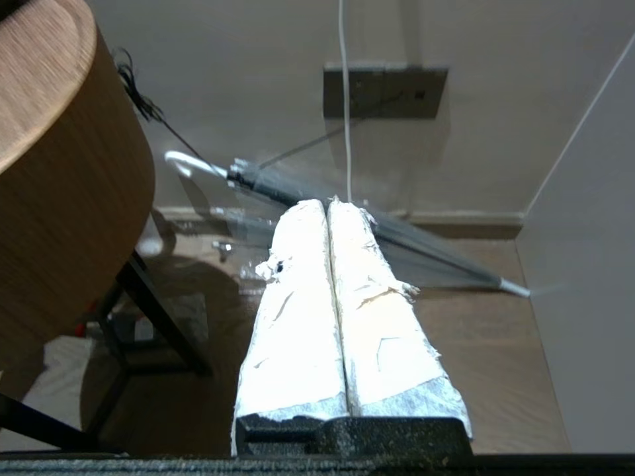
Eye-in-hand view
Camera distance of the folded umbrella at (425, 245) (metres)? 0.810
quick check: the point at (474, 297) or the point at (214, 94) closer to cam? point at (214, 94)
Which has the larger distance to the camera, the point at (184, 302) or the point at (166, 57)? point at (184, 302)
